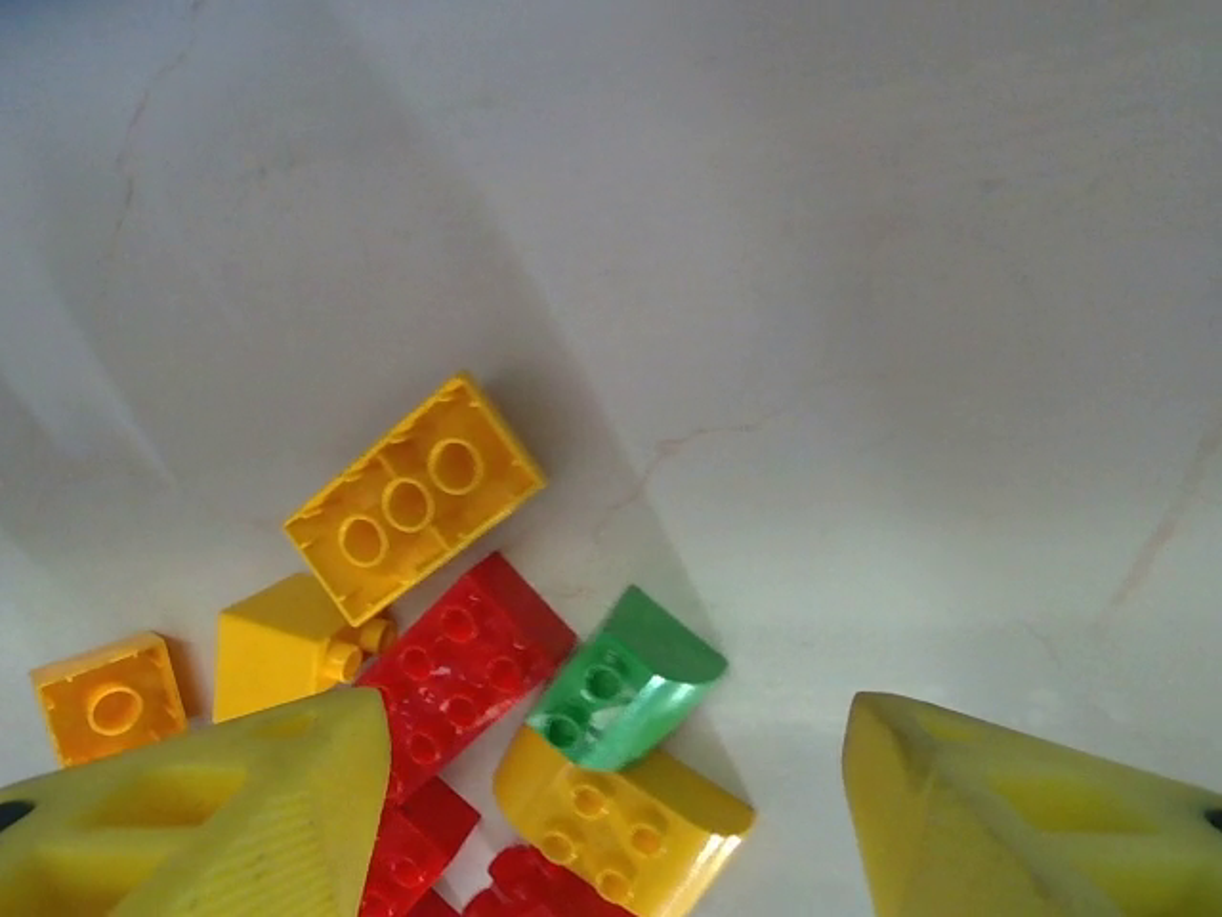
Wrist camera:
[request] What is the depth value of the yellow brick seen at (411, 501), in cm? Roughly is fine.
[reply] 18 cm
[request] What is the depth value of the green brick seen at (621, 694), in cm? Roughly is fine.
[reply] 16 cm
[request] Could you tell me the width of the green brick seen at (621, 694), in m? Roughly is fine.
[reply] 0.04 m
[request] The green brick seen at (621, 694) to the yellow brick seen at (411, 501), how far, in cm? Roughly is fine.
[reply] 7 cm
